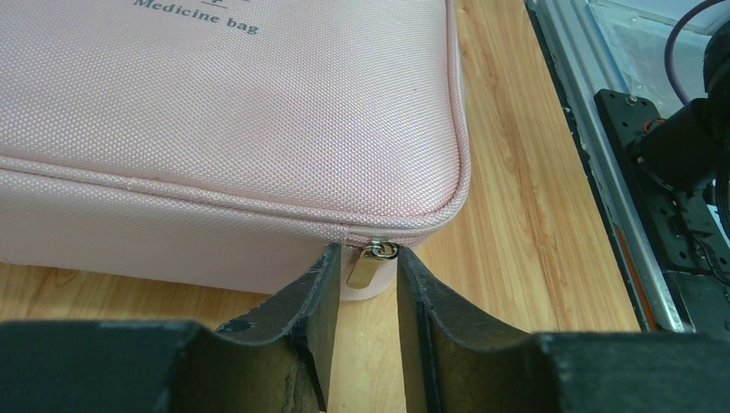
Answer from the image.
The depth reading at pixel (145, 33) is one hundred forty-nine millimetres.
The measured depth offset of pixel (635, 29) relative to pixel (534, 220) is two hundred five millimetres.
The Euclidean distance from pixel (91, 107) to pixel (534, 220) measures two hundred seventy-six millimetres.
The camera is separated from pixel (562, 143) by three hundred forty millimetres.
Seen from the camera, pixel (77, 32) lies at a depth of one hundred forty-three millimetres.
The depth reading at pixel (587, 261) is two hundred seventy-eight millimetres.
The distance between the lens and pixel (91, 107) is one hundred twenty-nine millimetres.
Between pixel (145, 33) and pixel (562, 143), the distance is three hundred twenty-nine millimetres.
